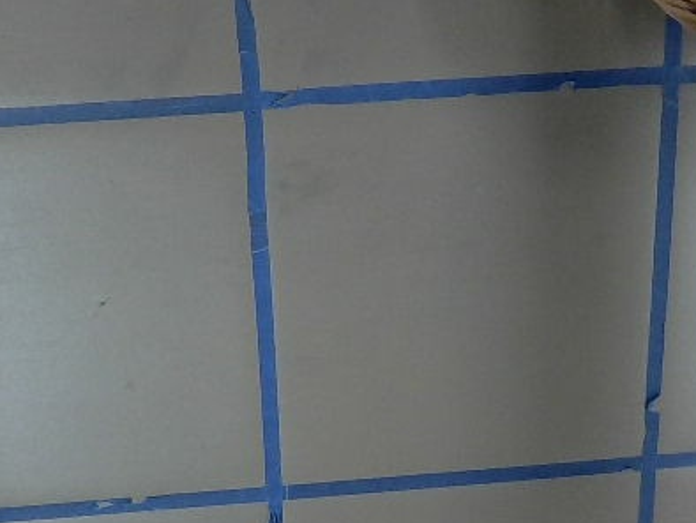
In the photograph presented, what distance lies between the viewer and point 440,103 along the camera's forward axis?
1.520 feet

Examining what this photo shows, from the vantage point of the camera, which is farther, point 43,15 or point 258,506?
point 258,506

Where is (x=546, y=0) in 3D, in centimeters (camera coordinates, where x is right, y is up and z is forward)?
(10.7, 14.2, 45.8)

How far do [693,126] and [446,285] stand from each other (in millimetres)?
166

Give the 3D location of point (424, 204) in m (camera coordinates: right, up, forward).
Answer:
(0.043, 0.033, 0.476)

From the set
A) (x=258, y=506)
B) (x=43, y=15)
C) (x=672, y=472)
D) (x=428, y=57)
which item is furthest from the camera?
(x=672, y=472)

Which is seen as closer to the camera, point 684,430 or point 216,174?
point 216,174

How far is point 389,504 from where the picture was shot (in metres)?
0.518

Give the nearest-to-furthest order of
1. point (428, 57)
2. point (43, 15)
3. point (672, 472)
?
1. point (43, 15)
2. point (428, 57)
3. point (672, 472)

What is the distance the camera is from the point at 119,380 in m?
0.475

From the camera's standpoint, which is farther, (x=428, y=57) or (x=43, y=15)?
(x=428, y=57)

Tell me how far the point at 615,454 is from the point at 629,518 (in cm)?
4.7

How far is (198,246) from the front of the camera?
46.3cm

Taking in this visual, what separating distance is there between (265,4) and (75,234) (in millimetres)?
164

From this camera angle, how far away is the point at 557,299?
0.501m

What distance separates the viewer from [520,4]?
1.499 feet

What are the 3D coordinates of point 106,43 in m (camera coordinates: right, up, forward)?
(-0.129, 0.117, 0.430)

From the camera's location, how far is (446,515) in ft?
1.723

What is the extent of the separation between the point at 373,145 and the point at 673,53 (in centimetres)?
17.4

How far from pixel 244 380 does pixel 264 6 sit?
21.4cm

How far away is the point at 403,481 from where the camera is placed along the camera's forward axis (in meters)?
0.516

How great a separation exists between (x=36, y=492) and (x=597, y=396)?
0.348m

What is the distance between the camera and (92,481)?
488mm
